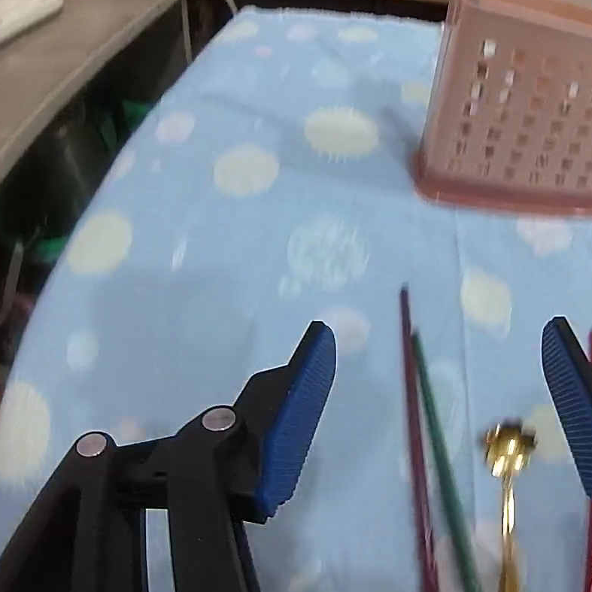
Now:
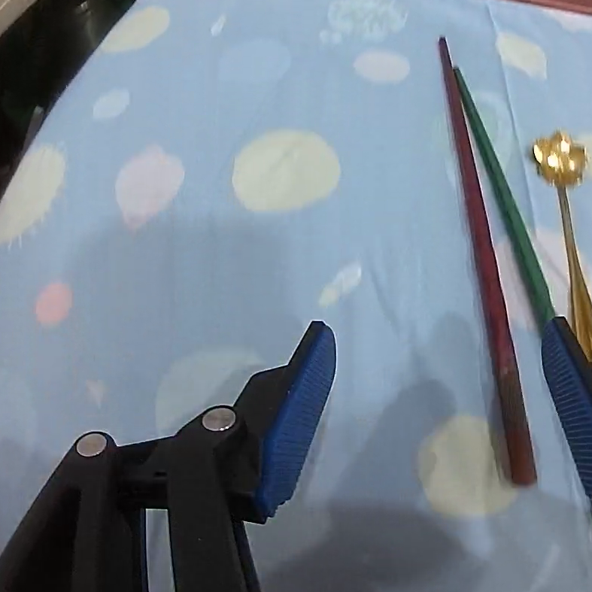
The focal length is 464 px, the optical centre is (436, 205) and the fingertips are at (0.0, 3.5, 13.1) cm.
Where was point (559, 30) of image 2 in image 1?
[530, 256]
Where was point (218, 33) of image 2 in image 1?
[178, 267]
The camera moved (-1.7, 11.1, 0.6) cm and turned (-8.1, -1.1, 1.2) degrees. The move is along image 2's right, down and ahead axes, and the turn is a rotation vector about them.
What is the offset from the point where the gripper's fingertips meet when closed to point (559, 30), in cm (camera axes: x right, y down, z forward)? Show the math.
Match in image 1: (530, 256)
Lens distortion: too large to triangulate
Depth ~ 30.1 cm
Right of the camera ~ 8.7 cm
Down from the camera ~ -12.3 cm
Offset = (right, down, depth) - fingertips = (8.7, -12.3, 30.1) - (0.0, 3.5, 13.1) = (8.7, -15.8, 17.0) cm
Between the fingers? no
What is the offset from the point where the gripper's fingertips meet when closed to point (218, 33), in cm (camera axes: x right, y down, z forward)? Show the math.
Match in image 1: (178, 267)
Lens distortion: too large to triangulate
Depth ~ 24.7 cm
Right of the camera ~ -13.3 cm
Down from the camera ~ -10.5 cm
Offset = (right, down, depth) - fingertips = (-13.3, -10.5, 24.7) - (0.0, 3.5, 13.1) = (-13.3, -14.0, 11.6) cm
Between the fingers? no
